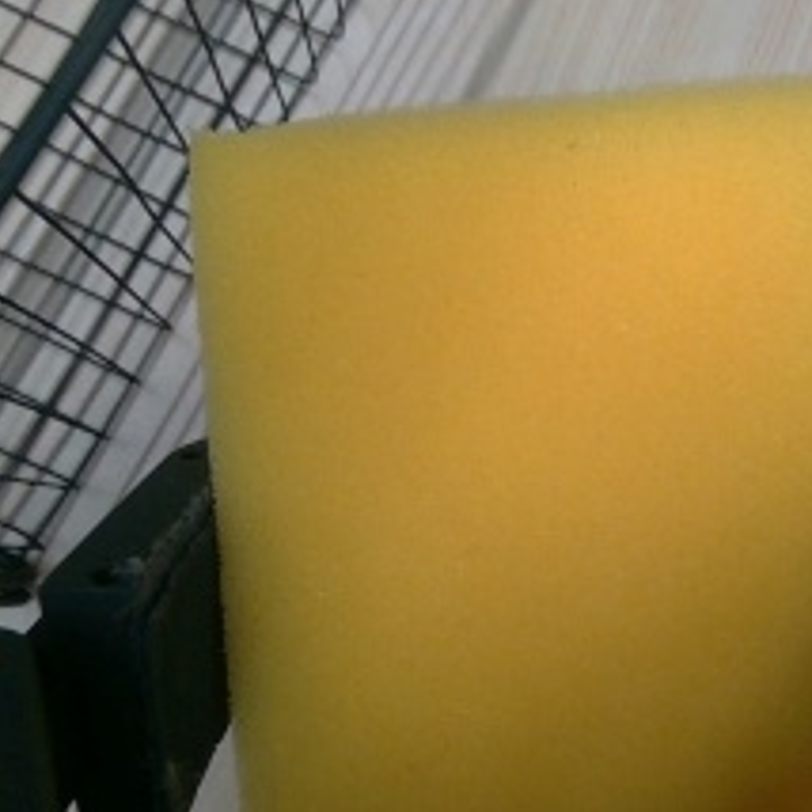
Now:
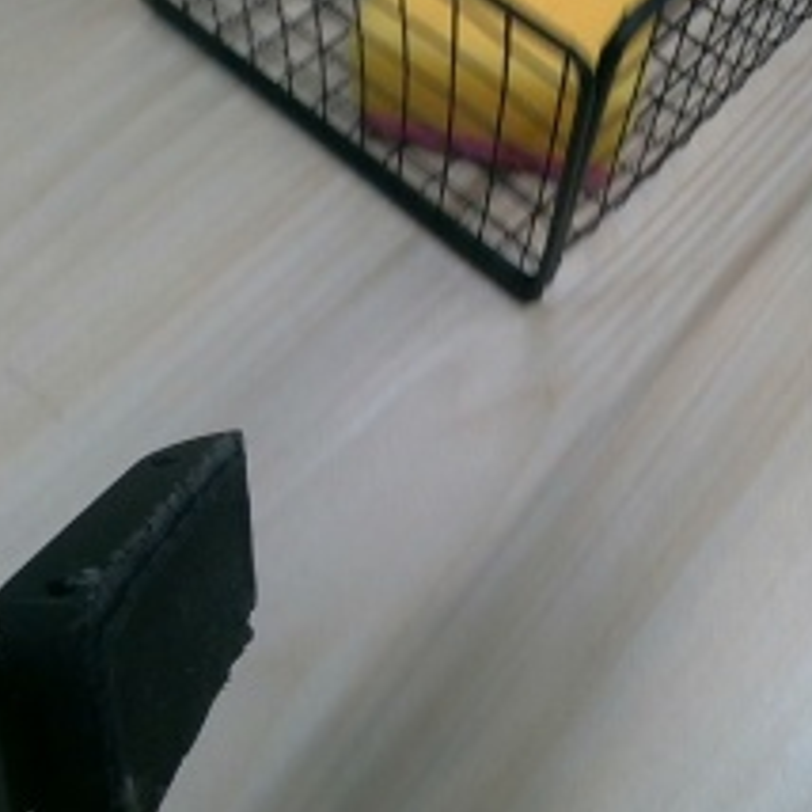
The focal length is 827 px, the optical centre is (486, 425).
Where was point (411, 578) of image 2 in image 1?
out of view
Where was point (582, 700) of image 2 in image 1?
out of view
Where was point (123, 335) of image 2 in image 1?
out of view
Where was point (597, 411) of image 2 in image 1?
hidden
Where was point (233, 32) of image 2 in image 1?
out of view
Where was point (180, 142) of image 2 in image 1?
out of view
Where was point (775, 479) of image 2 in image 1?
hidden
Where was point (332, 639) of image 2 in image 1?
out of view
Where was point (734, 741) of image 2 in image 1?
out of view
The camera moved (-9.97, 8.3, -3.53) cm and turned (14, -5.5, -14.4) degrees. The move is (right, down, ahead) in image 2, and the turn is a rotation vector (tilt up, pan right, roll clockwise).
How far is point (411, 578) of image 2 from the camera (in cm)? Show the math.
Same point in image 1: out of view, so can't triangulate
Depth: about 17.8 cm
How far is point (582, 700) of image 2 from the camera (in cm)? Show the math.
Same point in image 1: out of view, so can't triangulate
Depth: about 17.1 cm
